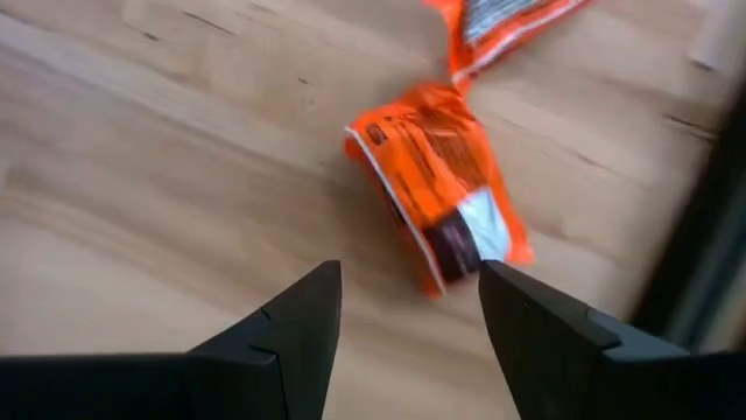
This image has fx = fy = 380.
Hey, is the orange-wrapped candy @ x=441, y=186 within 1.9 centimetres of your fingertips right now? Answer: No.
